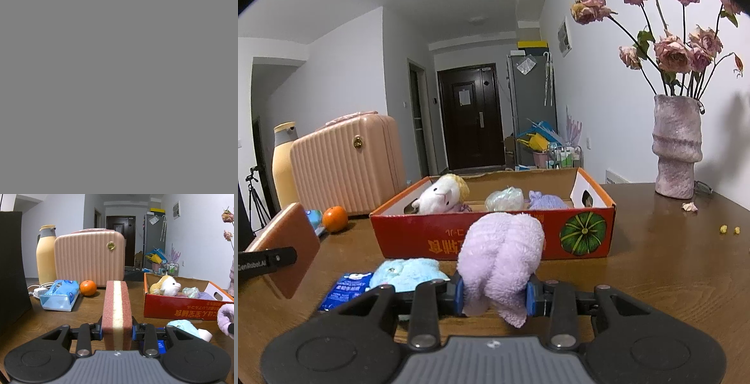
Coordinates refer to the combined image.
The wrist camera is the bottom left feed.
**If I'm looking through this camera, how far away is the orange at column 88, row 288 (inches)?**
Around 16.0 in.

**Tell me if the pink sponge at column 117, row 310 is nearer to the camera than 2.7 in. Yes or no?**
No.

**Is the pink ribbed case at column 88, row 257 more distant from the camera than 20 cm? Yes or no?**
Yes.

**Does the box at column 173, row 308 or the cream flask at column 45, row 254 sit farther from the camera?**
That's the cream flask.

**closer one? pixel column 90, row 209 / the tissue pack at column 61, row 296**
The tissue pack at column 61, row 296 is nearer the lens.

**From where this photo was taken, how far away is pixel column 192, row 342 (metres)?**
I'd say 0.060 m.

